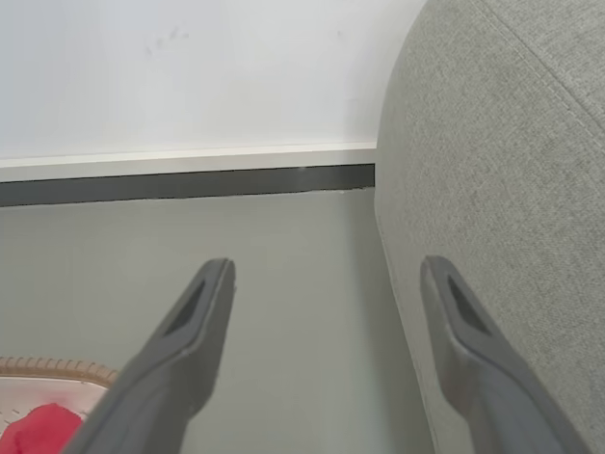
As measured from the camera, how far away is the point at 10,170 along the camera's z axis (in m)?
0.598

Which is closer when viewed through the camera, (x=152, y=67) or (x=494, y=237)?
(x=494, y=237)

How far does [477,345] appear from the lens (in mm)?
79

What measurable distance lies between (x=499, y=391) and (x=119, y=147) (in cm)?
59.2

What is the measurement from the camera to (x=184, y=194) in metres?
0.628

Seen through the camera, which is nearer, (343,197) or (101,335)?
(101,335)

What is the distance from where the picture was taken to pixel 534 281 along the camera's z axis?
0.580 ft

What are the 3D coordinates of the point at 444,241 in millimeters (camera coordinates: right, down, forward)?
(77, 8, 253)

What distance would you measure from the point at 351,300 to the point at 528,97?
338mm

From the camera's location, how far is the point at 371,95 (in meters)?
0.544

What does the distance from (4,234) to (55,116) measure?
0.558 ft

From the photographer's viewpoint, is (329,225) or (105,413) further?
(329,225)

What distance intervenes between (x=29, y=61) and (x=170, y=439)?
1.817 ft

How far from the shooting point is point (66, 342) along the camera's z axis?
1.639ft

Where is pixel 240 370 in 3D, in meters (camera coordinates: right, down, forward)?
(-0.062, 0.142, 0.464)

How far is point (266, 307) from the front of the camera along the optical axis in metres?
0.516

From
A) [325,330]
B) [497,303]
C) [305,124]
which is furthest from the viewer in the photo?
[305,124]

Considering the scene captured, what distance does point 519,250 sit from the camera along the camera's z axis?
0.188 m

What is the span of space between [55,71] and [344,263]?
372mm

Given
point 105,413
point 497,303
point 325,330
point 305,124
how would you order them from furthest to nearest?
point 305,124
point 325,330
point 497,303
point 105,413

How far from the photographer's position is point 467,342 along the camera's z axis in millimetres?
80

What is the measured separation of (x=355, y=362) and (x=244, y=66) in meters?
0.332

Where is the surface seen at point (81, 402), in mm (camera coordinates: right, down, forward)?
(-147, 116, 316)
